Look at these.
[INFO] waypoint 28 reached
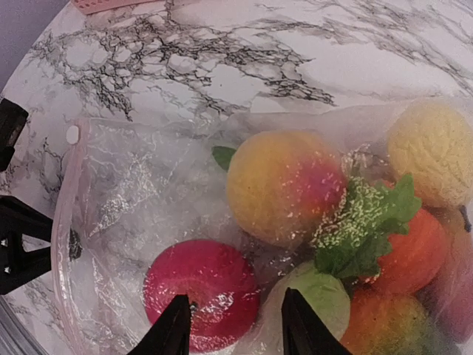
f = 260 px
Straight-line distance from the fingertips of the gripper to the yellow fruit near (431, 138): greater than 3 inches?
Yes

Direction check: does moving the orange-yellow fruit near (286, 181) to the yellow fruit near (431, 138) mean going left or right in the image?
Right

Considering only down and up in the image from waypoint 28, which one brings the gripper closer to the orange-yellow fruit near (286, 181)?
Up

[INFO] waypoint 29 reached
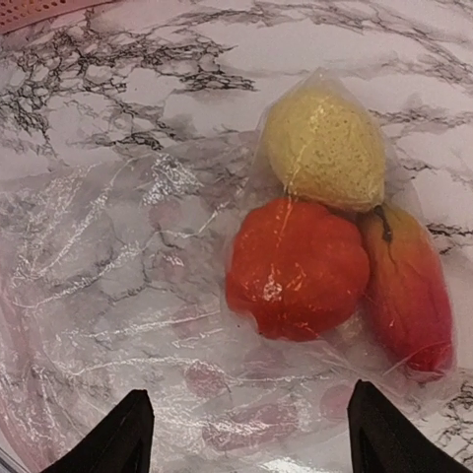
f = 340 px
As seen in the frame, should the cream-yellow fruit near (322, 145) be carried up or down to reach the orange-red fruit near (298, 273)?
Down

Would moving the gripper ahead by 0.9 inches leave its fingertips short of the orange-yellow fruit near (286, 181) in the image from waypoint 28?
Yes

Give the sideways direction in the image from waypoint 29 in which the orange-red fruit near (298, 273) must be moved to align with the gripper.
Left

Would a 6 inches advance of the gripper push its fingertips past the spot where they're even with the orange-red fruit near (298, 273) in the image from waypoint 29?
Yes

